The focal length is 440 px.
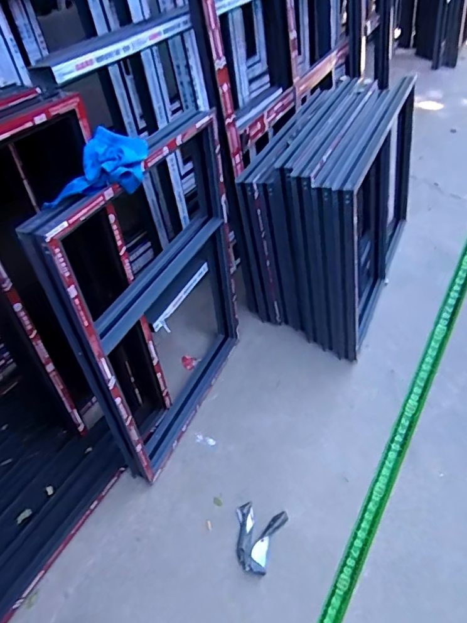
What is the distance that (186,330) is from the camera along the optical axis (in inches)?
70.36

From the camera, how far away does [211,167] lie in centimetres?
132.2

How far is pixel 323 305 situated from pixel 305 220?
0.393m

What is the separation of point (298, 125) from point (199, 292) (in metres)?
0.801

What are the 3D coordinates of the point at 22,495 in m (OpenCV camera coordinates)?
(-0.621, 0.542, 1.297)

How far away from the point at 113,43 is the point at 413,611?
1.732m

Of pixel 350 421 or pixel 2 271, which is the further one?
pixel 350 421

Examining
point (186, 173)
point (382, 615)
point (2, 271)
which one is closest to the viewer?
point (2, 271)

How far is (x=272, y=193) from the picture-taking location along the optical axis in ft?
4.971

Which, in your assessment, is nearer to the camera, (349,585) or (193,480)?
(349,585)

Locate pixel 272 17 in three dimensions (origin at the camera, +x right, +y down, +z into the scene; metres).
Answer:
(0.179, -1.342, 2.014)

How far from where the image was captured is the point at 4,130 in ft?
2.536

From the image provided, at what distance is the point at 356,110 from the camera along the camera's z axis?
1.726 meters

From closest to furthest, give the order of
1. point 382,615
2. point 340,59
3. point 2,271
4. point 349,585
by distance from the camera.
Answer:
point 349,585, point 2,271, point 382,615, point 340,59

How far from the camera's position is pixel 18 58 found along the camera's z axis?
1361mm

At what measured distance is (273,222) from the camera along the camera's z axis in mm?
1590

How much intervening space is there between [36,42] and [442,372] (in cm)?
193.3

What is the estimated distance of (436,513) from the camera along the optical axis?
148.1 cm

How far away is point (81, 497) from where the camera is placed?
51.97 inches

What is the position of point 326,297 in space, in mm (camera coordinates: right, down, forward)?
(373, -56, 1765)

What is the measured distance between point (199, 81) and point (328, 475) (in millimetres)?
1441

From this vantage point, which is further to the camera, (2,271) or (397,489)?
(397,489)

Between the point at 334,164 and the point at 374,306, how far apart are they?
76.2cm
